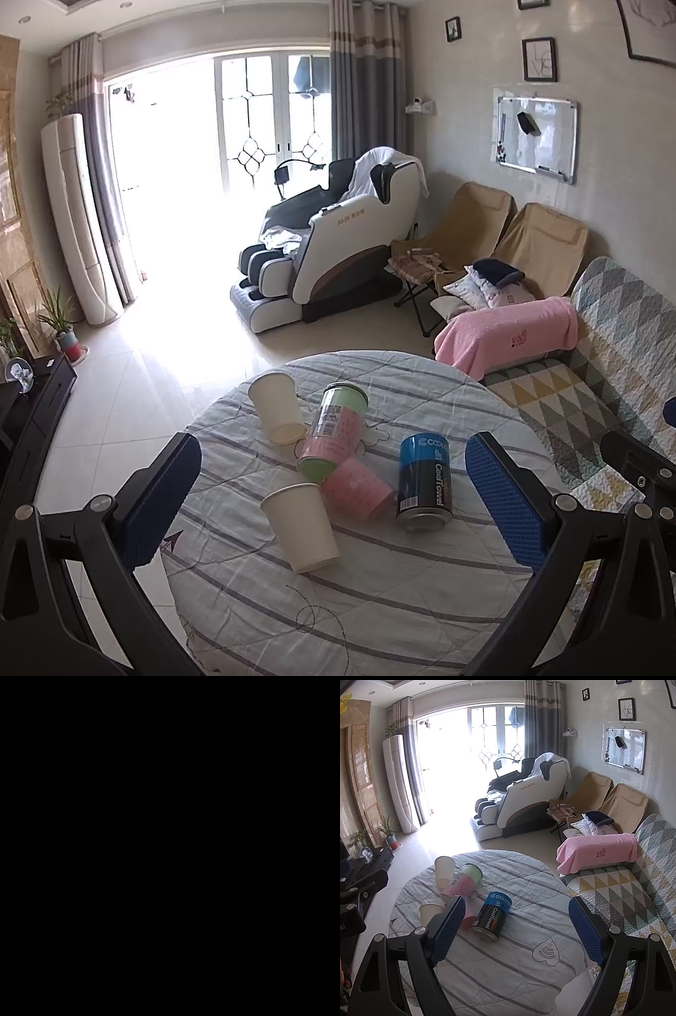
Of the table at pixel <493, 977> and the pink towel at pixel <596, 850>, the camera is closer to the table.
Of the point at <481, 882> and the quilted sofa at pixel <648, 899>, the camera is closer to the point at <481, 882>.
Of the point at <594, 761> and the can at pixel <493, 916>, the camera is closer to the can at pixel <493, 916>.
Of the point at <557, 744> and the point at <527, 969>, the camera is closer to the point at <527, 969>.
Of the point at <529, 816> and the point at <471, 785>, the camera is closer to the point at <529, 816>.
